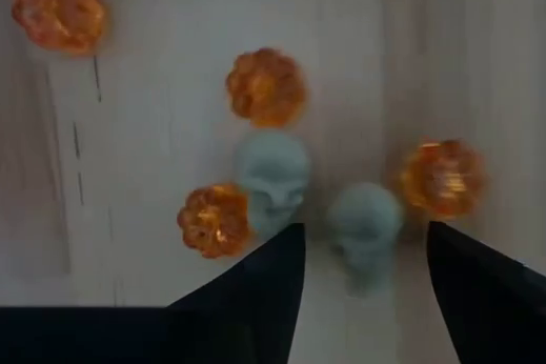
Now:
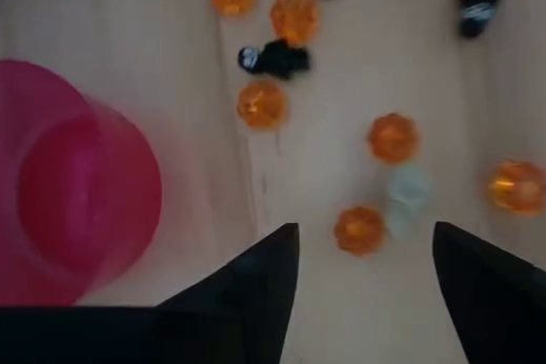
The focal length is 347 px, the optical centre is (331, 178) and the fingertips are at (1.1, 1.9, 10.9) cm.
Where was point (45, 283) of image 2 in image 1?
out of view
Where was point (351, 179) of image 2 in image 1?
[204, 146]
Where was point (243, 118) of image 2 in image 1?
[26, 32]
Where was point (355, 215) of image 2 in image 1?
[209, 199]
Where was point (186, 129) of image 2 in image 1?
out of view
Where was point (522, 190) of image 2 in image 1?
[444, 187]
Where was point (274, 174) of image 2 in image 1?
[89, 127]
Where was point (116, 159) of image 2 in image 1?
out of view
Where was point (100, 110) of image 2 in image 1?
out of view
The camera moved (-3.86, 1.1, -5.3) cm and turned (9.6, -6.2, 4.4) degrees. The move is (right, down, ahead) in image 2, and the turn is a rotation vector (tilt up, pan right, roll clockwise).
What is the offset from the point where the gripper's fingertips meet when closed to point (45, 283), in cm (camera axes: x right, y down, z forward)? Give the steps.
Same point in image 1: out of view, so can't triangulate
Depth ≈ 19.1 cm
Right of the camera ≈ -16.0 cm
Down from the camera ≈ 5.9 cm
From the fingertips = (right, down, depth) − fingertips = (-16.0, 5.9, 19.1) − (1.1, 1.9, 10.9) = (-17.1, 4.0, 8.2) cm
If I closed now, would that point be between the fingertips? no
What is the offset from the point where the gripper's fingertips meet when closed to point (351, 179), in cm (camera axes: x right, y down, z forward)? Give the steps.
Same point in image 1: (204, 146)
Lens distortion: small
Corrected for the turn = (204, 146) rotated by (-9.6, 6.2, -4.4) degrees = (245, 212)
Parallax in x = 245 − 351 = -106 px
Pixels from centre = 245 − 331 = -86 px
Depth = (focal length × move right − pixels from centre × move ahead) ÷ parallax = (347 × (-3.86) − (-86) × (-5.3)) ÷ (-106) = (-1339.42 − 455.8) ÷ (-106) = -1795.22 ÷ (-106) = 16.9 cm
Right of the camera = (x − centre x) × depth ÷ focal length = (351 − 331) × 16.9 ÷ 347 = 1.0 cm
Down from the camera = (y − centre y) × depth ÷ focal length = (179 − 178) × 16.9 ÷ 347 = 0.0 cm
From the fingertips = (right, down, depth) − fingertips = (1.0, 0.0, 16.9) − (1.1, 1.9, 10.9) = (-0.1, -1.9, 6.0) cm
If I closed now, would that point be between the fingertips? no
